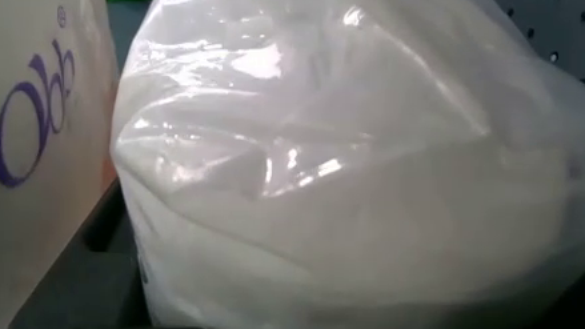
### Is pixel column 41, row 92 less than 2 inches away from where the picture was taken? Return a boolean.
False

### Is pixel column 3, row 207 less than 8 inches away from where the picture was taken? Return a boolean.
True

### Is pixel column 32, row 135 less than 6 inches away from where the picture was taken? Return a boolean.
True

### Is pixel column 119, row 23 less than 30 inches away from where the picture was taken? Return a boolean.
True

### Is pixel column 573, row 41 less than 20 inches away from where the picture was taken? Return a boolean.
True

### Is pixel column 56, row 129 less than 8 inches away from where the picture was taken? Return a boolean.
True

